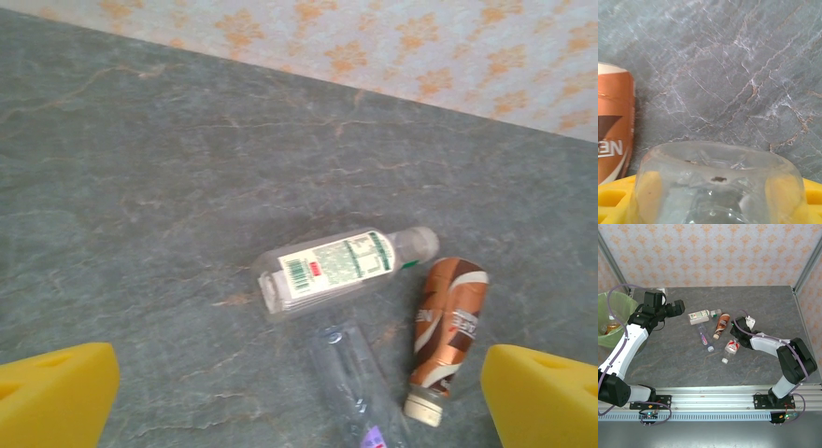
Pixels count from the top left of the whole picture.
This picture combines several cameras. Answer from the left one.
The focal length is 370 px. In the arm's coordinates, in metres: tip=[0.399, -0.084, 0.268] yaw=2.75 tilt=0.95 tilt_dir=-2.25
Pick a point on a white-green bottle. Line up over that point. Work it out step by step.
White-green bottle: at (328, 270)
Spot straight below the gripper: (194, 387)
Gap right in the picture ≈ 0.097 m
Gap up in the picture ≈ 0.093 m
Picture right, in the arm's axes = (cos(yaw), sin(yaw)) = (cos(2.75), sin(2.75)) = (-0.924, 0.382)
Picture up, in the arm's axes = (-sin(yaw), cos(yaw)) = (-0.382, -0.924)
Move = gap right * picture right + gap up * picture up = 0.097 * (-0.924, 0.382) + 0.093 * (-0.382, -0.924) = (-0.125, -0.049) m
New position = tip + move = (0.399, -0.084) + (-0.125, -0.049) = (0.274, -0.133) m
Length of the move = sqrt((-0.125)^2 + (-0.049)^2) = 0.134 m
Lined up to begin with (within 0.02 m)? 0.134 >= 0.02, so no
